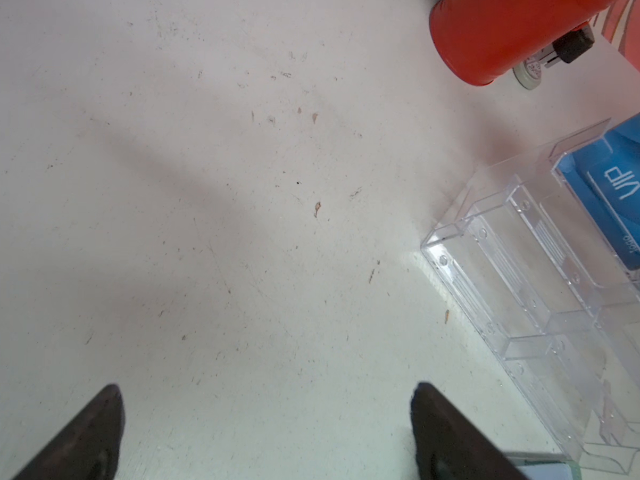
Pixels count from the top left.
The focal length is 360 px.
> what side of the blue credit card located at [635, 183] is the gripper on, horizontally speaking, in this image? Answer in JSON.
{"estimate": "left"}
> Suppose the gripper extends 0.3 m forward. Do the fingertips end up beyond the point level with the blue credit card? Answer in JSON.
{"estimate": true}
